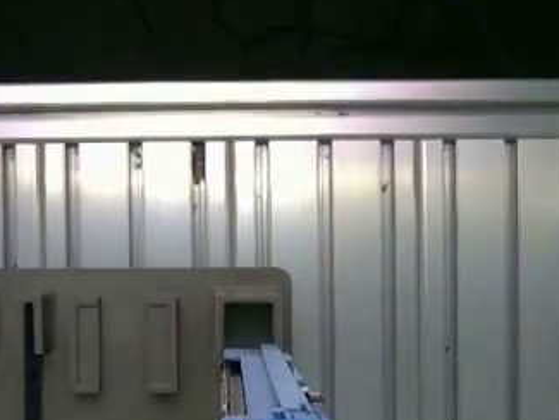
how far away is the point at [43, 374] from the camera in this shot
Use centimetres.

40.7 cm

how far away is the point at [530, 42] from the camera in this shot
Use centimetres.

129.1 cm

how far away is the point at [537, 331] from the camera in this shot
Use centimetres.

44.6 cm

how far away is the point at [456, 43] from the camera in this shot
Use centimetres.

127.9 cm

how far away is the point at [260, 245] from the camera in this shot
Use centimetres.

43.4 cm

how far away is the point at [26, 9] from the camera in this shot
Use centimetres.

123.1 cm

